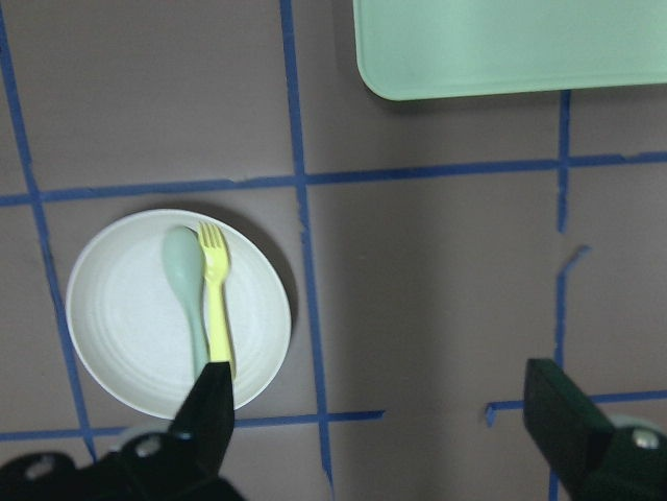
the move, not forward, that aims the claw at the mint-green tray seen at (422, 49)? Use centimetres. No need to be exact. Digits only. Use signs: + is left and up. (-5, +15)
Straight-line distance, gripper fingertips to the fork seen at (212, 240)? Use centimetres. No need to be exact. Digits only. 31
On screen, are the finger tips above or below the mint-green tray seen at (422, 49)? below
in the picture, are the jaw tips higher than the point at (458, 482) yes
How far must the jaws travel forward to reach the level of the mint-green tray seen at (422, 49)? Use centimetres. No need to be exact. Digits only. 29
